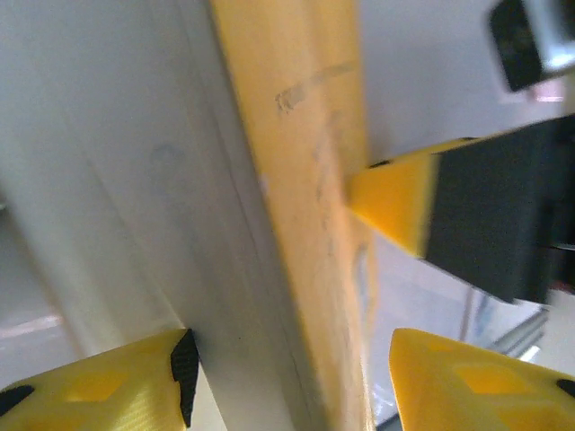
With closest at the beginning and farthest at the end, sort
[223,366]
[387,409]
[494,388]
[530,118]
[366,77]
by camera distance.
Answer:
[494,388]
[223,366]
[366,77]
[387,409]
[530,118]

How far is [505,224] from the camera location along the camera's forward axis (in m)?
0.114

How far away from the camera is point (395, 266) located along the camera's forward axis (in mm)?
244

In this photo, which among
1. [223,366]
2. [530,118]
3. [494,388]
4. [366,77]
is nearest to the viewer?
[494,388]

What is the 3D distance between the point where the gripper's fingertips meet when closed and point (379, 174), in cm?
6.9

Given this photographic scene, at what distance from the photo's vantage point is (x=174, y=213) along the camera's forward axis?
82 millimetres

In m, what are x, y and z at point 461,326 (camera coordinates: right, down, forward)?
(0.175, 0.112, 0.353)

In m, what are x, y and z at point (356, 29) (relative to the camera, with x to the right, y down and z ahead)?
(0.033, -0.091, 0.172)

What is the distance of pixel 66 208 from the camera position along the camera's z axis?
99 millimetres

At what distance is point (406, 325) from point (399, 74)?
0.604 feet

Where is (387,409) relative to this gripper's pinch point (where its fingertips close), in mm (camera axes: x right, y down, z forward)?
(79, 123, 191)

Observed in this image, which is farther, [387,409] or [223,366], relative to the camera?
[387,409]

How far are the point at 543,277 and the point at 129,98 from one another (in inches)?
5.36

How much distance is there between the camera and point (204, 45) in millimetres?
68

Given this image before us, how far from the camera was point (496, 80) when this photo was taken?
0.942 ft

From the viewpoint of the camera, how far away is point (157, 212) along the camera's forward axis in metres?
0.083

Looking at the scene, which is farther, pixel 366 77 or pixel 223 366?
pixel 366 77

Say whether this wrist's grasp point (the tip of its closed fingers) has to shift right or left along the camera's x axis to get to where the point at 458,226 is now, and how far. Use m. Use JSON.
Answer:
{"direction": "right", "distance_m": 0.056}

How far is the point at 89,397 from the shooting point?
0.223 ft

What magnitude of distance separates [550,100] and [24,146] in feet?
1.518

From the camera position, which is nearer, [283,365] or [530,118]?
[283,365]

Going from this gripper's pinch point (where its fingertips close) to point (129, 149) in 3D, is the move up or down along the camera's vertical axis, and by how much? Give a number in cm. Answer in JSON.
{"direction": "up", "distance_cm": 5.0}

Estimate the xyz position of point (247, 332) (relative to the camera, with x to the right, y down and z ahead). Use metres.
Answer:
(-0.010, 0.029, 0.087)

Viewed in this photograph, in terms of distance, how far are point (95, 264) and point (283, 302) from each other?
0.198ft

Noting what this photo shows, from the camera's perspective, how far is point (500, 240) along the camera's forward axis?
115mm

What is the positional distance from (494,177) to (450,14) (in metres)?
0.165

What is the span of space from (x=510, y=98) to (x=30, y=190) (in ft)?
1.183
